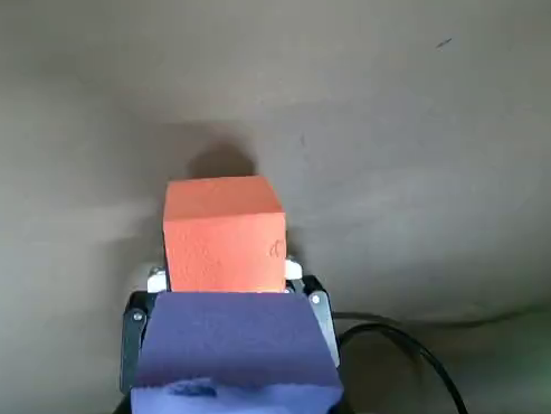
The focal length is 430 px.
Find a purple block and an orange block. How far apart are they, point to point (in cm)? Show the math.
Purple block: pixel (230, 386), depth ≈ 11.8 cm
Orange block: pixel (221, 237), depth ≈ 19.6 cm
Gap across the image ≈ 4.1 cm
Depth gap = 19.6 - 11.8 = 7.8 cm
Straight-line distance = √(gap across the image² + depth gap²) = √(4.1² + 7.8²) = 8.8 cm
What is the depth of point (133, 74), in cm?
24.9
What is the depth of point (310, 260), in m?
0.311
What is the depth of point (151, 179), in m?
0.274
